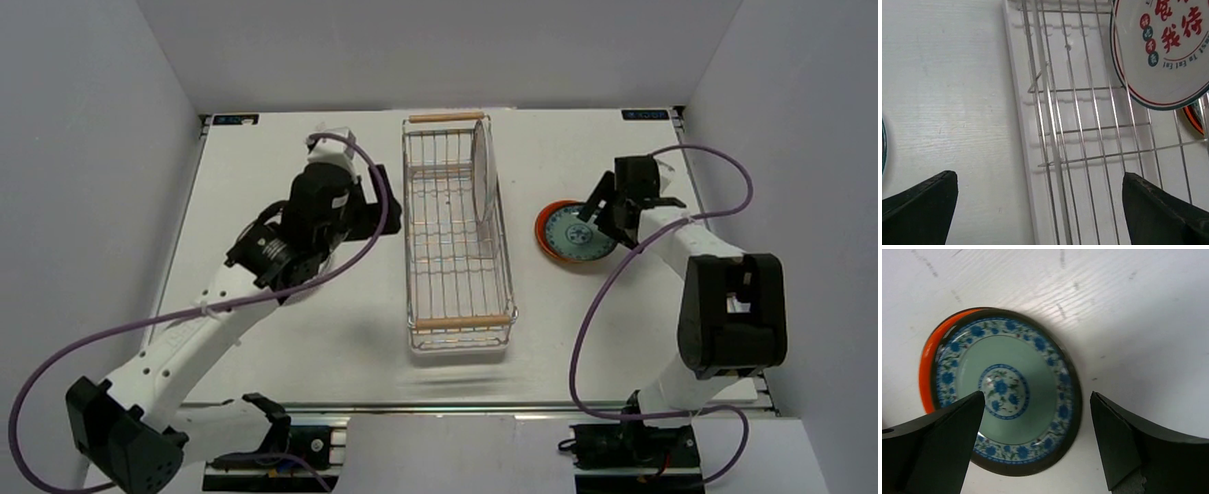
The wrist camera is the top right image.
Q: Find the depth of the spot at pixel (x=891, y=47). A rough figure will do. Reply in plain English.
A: In camera coordinates, the spot at pixel (x=891, y=47) has a depth of 372 mm.
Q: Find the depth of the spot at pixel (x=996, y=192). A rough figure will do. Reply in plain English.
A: In camera coordinates, the spot at pixel (x=996, y=192) has a depth of 370 mm.
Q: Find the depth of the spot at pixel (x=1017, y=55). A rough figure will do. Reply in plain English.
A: In camera coordinates, the spot at pixel (x=1017, y=55) has a depth of 408 mm.
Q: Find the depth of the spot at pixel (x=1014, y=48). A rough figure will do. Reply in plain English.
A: In camera coordinates, the spot at pixel (x=1014, y=48) has a depth of 407 mm.
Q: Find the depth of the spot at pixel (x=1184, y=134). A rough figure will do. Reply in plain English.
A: In camera coordinates, the spot at pixel (x=1184, y=134) has a depth of 472 mm.
